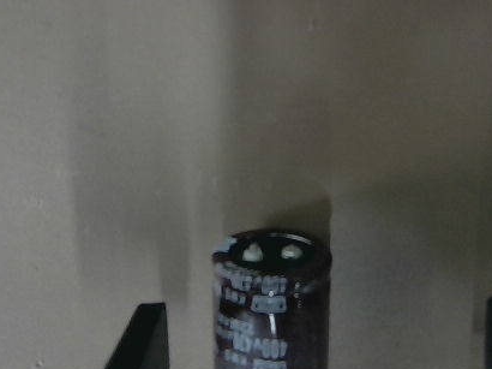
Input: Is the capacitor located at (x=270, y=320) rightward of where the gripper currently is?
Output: no
